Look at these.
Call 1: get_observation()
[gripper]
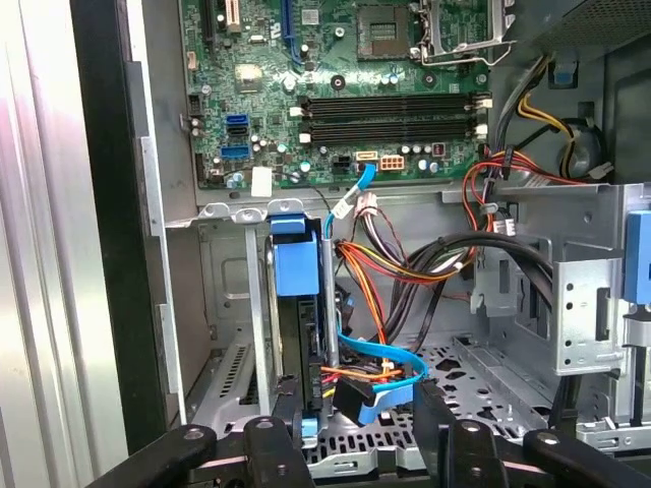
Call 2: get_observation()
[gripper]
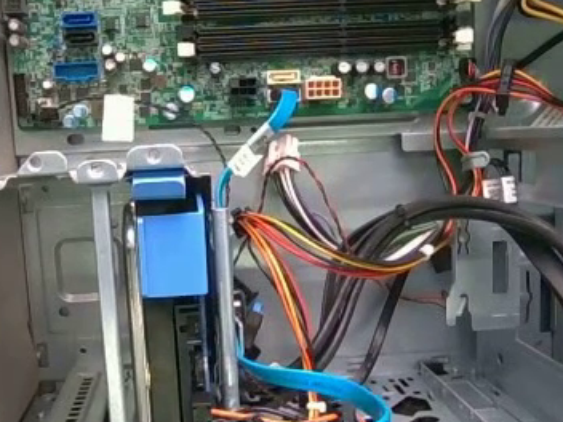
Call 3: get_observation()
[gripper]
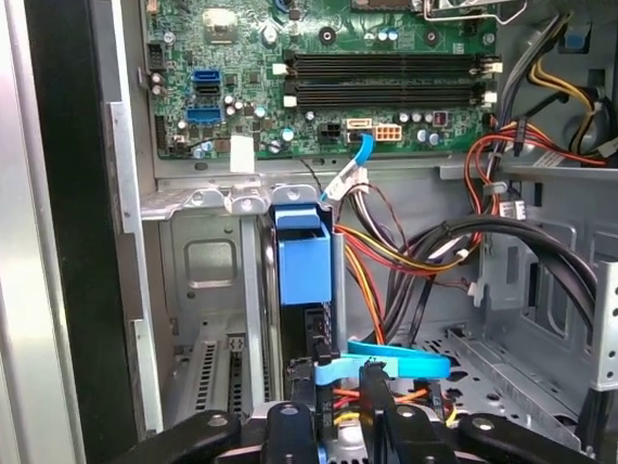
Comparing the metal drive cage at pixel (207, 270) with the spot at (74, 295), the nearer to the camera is the spot at (74, 295).
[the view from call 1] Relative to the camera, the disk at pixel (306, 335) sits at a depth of 209 mm.
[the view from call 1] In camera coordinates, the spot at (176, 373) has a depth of 192 mm.
